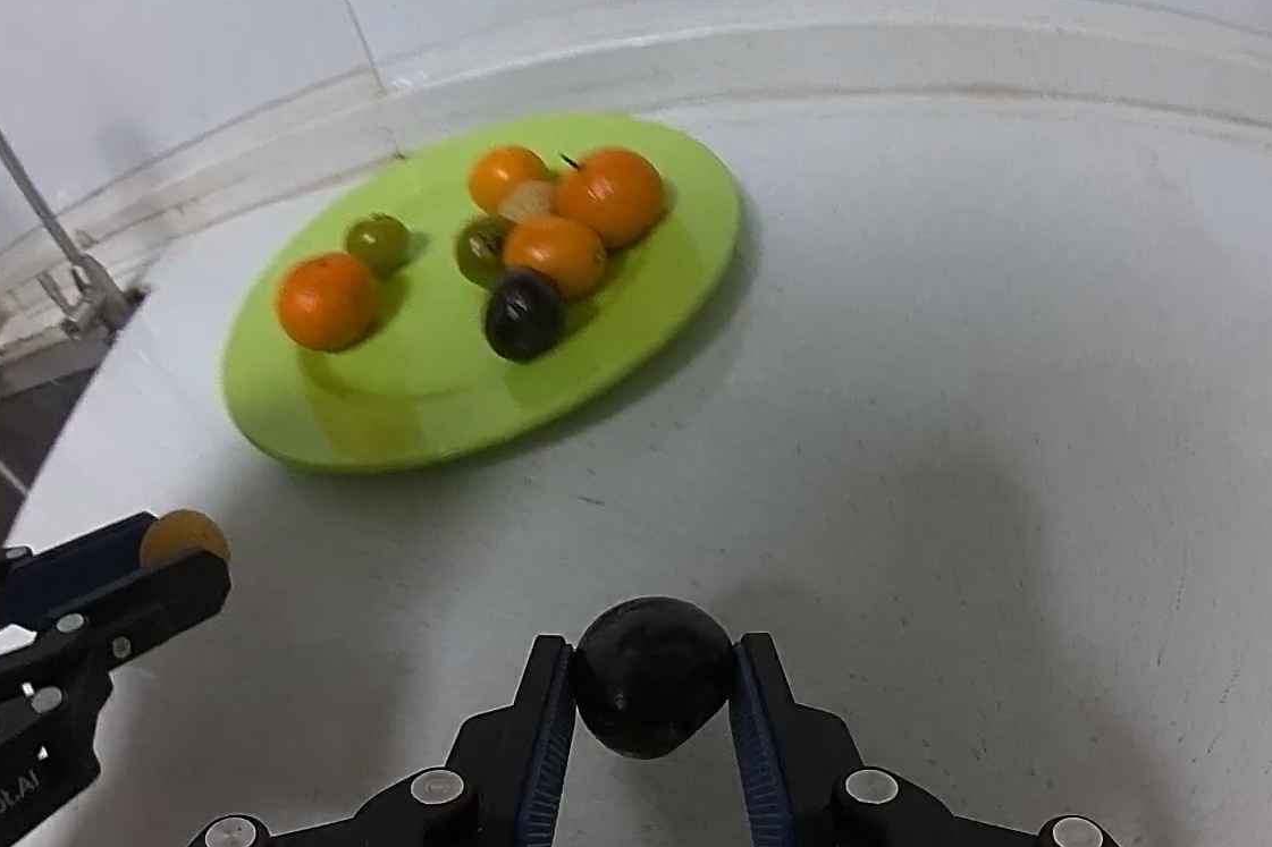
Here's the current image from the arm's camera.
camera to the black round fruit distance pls 11 centimeters
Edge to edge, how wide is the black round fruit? 3 centimeters
